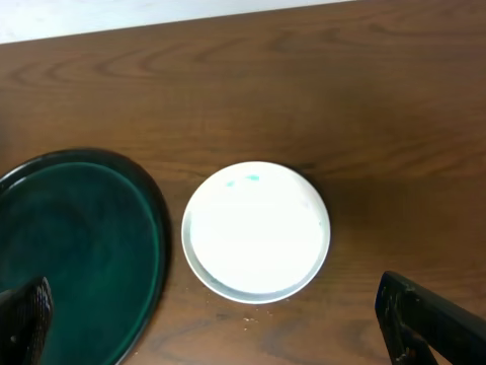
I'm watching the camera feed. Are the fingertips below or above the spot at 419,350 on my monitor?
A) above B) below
A) above
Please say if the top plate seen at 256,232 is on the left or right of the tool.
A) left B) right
B) right
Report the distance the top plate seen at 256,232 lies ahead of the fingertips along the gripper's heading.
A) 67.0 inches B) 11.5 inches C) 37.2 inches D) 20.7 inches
B) 11.5 inches
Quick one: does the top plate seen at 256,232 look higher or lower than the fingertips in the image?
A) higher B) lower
A) higher
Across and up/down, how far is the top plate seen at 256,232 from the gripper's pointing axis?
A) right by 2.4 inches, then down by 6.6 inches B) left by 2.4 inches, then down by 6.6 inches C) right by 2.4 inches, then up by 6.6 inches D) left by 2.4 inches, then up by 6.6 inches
A) right by 2.4 inches, then down by 6.6 inches
